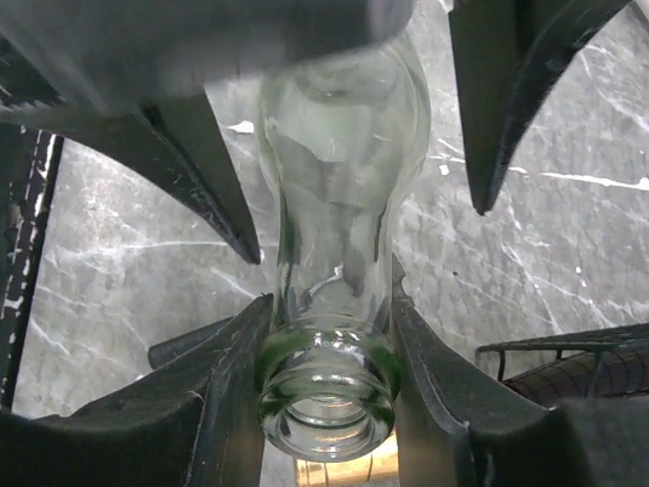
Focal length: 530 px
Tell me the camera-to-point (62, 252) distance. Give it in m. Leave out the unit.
0.336
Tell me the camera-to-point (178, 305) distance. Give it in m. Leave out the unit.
0.338
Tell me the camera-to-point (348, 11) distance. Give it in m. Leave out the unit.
0.054
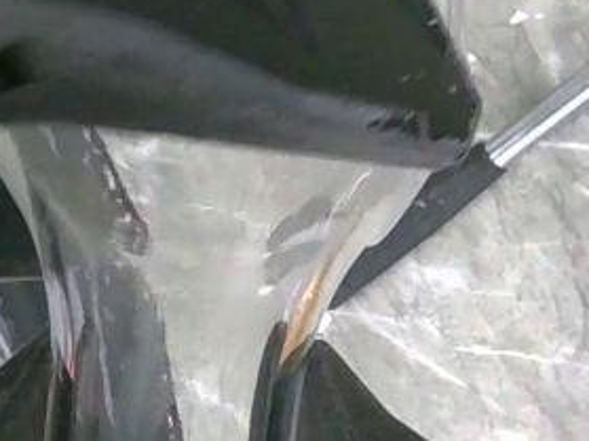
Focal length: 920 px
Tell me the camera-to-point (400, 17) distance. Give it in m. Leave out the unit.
0.112
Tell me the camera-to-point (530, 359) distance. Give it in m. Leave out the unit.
0.315
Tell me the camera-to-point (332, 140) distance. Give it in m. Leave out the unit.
0.102
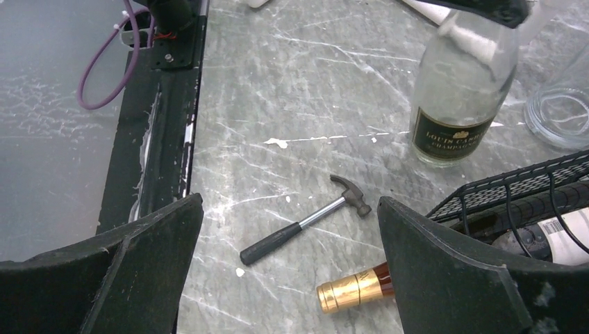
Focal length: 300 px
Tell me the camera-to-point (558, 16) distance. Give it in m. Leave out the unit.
0.470
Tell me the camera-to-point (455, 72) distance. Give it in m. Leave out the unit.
0.254
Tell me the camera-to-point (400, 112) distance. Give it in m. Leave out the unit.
0.428
